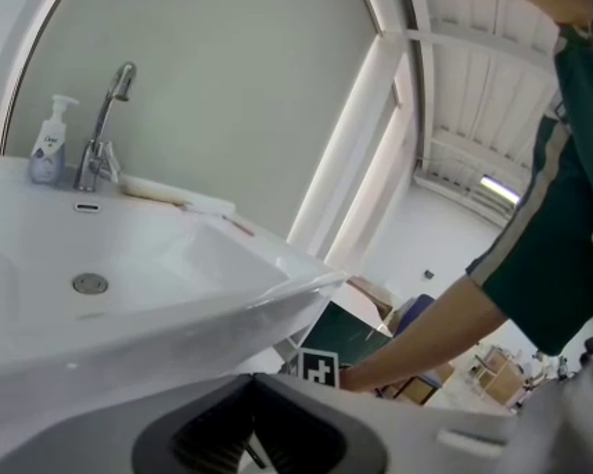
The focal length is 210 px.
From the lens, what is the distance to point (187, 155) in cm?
68.4

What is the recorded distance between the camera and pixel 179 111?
0.594 metres

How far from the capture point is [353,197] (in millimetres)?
2394

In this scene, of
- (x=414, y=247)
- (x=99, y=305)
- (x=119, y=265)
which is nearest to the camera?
(x=99, y=305)

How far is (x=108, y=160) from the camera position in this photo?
11.25 inches

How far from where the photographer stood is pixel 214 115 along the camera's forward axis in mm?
711

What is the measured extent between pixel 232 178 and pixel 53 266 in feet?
2.543

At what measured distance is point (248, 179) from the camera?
1.002 m

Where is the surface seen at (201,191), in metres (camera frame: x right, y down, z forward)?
(-0.377, -0.196, 0.797)

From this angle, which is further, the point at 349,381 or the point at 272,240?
the point at 272,240

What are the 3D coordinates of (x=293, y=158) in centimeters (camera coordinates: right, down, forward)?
(-1.0, -45.9, 123.3)

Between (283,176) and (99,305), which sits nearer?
(99,305)

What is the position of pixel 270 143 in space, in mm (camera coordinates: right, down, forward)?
(-113, -470, 1027)

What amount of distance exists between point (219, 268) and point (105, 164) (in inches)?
13.23

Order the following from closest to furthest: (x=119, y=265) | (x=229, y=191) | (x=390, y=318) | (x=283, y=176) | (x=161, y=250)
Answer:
(x=119, y=265)
(x=161, y=250)
(x=229, y=191)
(x=283, y=176)
(x=390, y=318)

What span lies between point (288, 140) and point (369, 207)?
5.072ft

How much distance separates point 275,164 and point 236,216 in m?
0.502

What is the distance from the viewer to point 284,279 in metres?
0.427

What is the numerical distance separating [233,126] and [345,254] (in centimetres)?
195.8

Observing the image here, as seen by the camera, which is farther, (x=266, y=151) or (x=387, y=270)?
(x=387, y=270)

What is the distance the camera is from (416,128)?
272.3 cm

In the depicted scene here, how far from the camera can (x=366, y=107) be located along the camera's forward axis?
146.1 cm

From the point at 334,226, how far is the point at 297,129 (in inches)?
50.59
